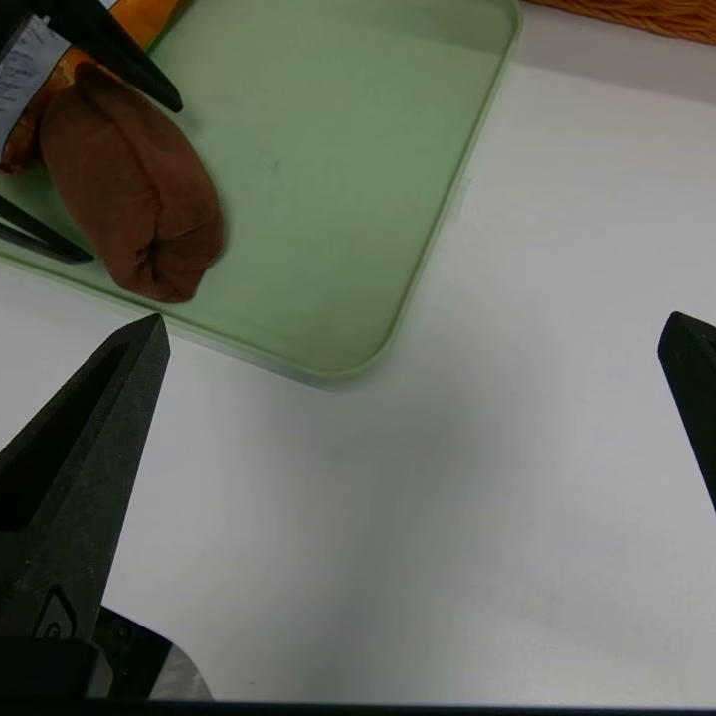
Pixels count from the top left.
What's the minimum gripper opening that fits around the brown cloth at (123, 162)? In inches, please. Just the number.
2.8

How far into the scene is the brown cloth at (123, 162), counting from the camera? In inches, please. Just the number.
12.3

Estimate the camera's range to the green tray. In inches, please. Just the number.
15.4

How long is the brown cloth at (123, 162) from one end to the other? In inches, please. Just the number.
4.9

